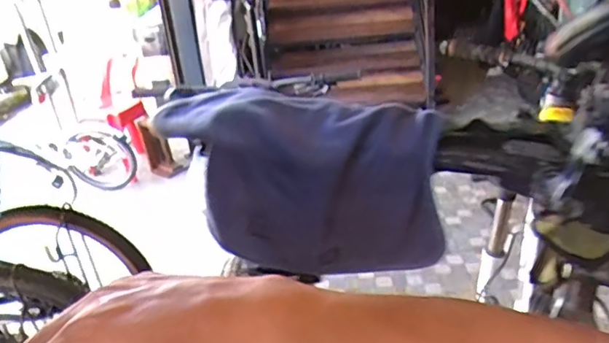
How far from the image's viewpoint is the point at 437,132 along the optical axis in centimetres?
45.9

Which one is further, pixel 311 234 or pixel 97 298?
pixel 311 234

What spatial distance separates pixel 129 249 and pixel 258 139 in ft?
5.154

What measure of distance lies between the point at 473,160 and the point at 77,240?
1.661 meters

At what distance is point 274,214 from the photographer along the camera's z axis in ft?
1.612

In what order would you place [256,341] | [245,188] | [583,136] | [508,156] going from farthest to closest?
[245,188]
[508,156]
[583,136]
[256,341]

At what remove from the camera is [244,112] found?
461 mm

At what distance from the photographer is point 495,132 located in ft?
1.535

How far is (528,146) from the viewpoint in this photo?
1.465 feet

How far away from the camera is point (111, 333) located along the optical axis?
25.8 centimetres

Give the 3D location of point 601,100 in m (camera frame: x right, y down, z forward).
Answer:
(0.228, -0.055, 0.426)

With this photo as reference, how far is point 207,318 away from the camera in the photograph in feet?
0.883

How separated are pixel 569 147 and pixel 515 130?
0.143ft

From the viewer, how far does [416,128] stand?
46.0 cm

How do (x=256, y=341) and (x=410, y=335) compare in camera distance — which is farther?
(x=410, y=335)

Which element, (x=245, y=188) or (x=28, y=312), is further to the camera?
(x=28, y=312)

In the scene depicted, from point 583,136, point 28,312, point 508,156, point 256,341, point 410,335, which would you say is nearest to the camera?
point 256,341

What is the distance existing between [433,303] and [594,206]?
18.2 centimetres

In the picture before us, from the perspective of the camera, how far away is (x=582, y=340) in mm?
332

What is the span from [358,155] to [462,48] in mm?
846

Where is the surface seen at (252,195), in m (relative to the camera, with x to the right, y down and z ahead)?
(-0.046, 0.022, 0.489)

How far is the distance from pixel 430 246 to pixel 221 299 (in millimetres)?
255

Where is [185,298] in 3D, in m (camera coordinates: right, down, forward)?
(-0.060, 0.064, 0.278)
